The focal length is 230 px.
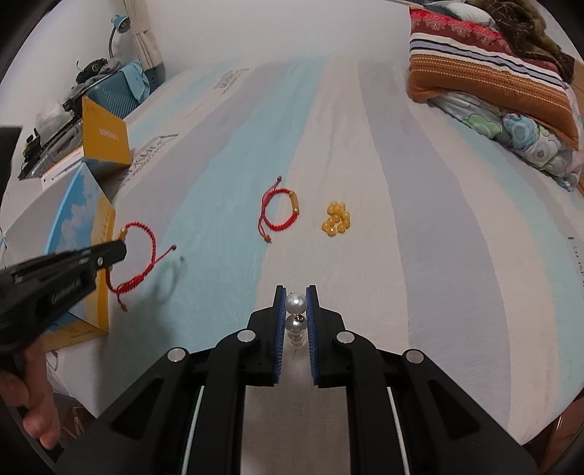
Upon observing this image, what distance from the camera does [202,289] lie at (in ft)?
0.72

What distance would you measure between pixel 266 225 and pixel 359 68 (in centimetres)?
90.9

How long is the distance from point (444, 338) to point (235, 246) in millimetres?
249

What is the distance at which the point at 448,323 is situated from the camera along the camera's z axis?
184mm

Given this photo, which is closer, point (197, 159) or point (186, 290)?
point (186, 290)

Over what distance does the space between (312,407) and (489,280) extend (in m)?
0.25

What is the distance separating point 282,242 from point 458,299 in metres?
0.21

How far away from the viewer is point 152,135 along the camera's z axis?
1.679 ft

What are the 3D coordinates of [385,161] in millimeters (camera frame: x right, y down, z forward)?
(153, -134, 356)

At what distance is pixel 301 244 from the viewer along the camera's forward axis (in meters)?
0.25

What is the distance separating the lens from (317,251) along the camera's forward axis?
243mm

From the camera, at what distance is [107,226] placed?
0.27 metres

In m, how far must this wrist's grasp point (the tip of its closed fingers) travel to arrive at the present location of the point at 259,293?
0.10

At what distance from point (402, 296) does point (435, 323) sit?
48 mm

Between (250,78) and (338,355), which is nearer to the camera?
(338,355)

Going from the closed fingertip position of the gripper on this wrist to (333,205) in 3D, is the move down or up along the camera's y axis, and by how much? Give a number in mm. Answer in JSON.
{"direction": "up", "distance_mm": 78}

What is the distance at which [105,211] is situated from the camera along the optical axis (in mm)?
268

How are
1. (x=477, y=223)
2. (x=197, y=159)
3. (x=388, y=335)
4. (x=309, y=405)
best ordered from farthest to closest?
(x=197, y=159)
(x=477, y=223)
(x=388, y=335)
(x=309, y=405)

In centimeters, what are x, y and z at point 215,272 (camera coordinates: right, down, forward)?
(-9.0, 3.7, 23.1)

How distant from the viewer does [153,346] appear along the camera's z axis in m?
0.18

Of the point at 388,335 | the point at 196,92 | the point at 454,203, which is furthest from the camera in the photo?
the point at 196,92

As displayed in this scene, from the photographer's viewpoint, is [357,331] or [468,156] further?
[468,156]

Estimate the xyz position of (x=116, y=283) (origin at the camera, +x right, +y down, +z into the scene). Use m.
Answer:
(-0.243, 0.061, 0.224)

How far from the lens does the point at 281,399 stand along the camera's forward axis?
6.18 inches

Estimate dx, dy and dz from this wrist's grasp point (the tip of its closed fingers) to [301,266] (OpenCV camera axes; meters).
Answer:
(0.002, -0.007, 0.103)

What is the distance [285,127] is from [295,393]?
18.44 inches

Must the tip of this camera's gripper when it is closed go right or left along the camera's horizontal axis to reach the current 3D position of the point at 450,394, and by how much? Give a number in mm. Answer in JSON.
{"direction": "right", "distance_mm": 43}
